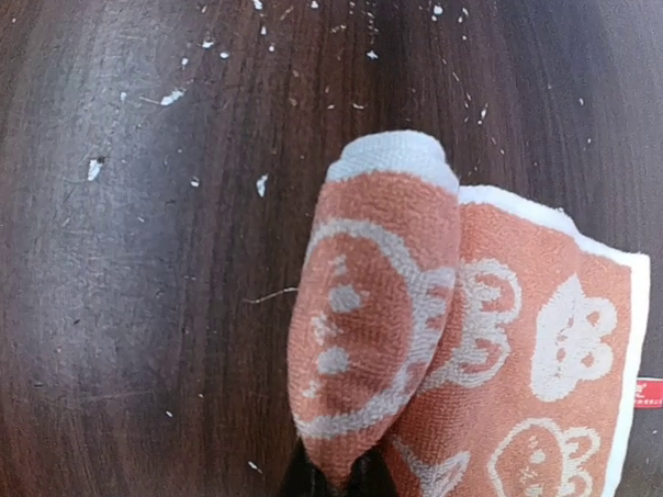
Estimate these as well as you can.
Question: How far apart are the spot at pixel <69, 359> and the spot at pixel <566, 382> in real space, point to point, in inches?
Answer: 7.2 in

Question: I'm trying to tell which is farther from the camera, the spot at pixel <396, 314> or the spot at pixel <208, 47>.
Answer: the spot at pixel <208, 47>

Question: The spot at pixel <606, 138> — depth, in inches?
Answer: 6.2 in

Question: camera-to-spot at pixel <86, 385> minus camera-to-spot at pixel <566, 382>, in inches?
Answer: -1.4 in

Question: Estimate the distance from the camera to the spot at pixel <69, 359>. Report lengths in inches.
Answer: 3.6 in

